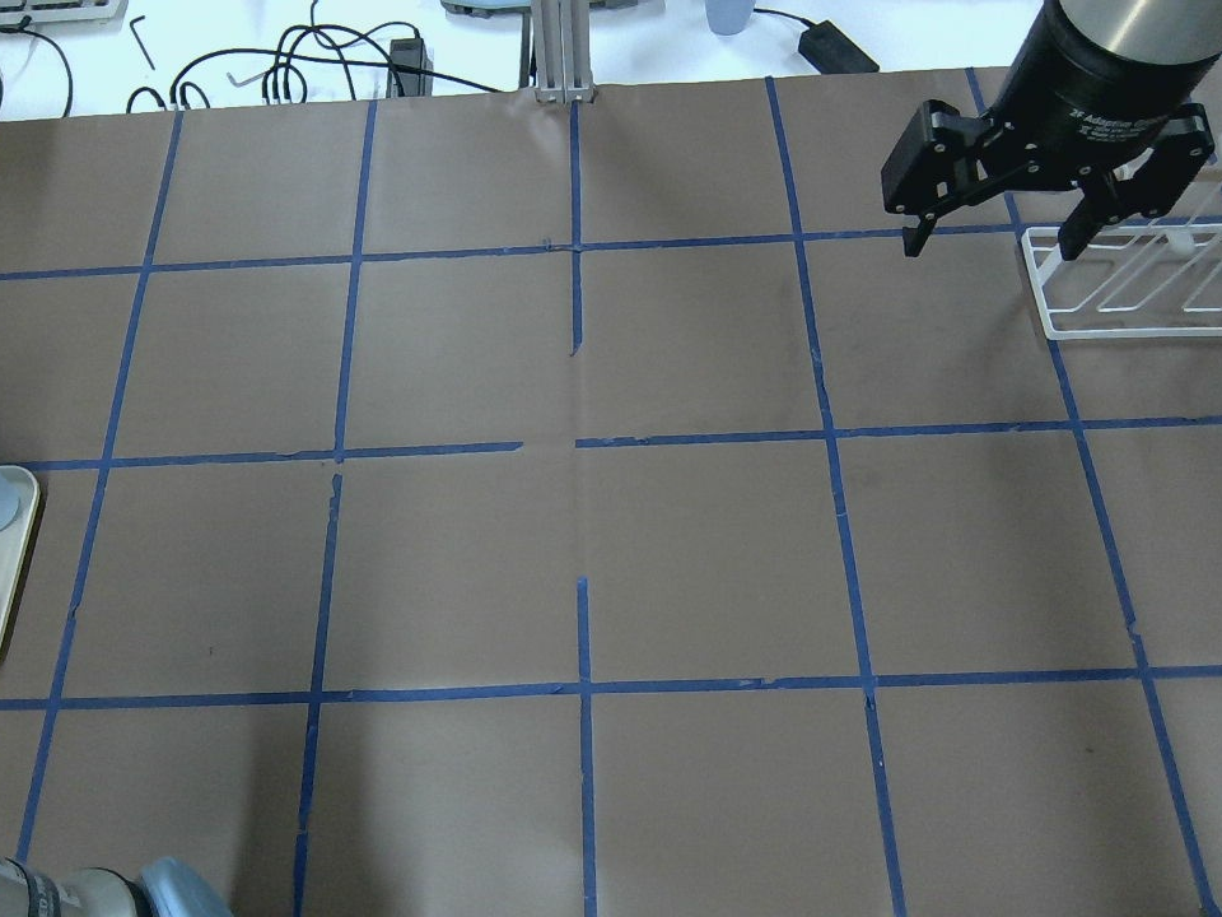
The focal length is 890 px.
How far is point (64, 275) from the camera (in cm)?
100.4
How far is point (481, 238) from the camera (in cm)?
99.2
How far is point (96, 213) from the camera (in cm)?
104.4
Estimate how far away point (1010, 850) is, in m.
0.716
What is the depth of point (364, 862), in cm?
73.8
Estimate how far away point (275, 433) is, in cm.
90.8
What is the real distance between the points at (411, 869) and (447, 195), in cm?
70.8
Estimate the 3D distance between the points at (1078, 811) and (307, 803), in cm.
63.8
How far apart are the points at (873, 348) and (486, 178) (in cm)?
47.4
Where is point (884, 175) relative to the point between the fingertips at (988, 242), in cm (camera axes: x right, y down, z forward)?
-8.0, -2.6, -4.7
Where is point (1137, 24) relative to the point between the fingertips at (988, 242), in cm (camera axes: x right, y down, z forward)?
-3.0, -4.1, -18.5
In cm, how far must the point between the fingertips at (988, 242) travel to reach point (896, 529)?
35.8
